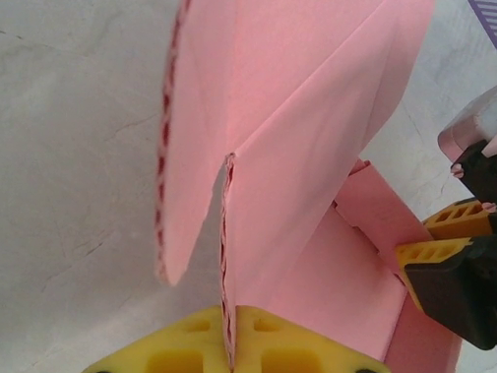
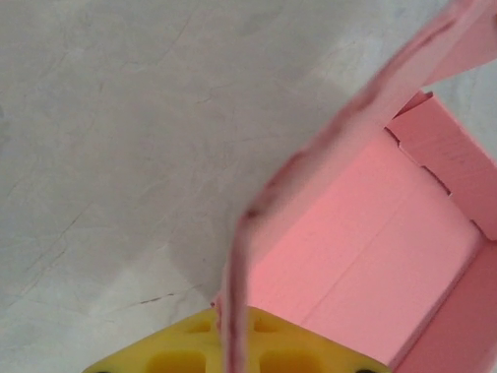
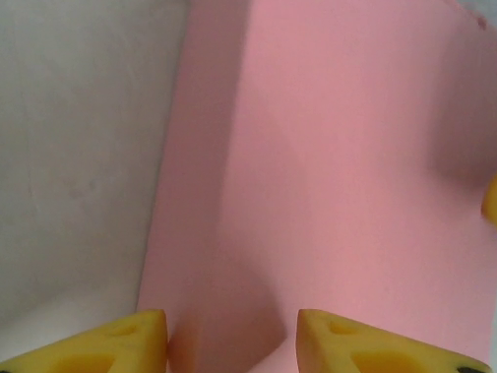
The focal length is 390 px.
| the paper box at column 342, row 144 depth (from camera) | 10.8cm |
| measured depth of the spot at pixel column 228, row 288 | 8.6cm |
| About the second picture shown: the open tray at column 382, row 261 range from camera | 22.8cm |
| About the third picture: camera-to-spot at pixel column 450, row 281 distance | 14.4cm |
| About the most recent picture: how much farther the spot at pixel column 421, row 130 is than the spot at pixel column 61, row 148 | 3.1cm |
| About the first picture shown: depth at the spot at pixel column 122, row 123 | 19.8cm |
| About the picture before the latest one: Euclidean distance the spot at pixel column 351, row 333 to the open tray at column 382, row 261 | 4.5cm |
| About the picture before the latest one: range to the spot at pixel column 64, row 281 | 19.1cm |
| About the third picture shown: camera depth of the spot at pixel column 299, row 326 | 9.1cm |
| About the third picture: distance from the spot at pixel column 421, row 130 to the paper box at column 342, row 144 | 4.0cm |
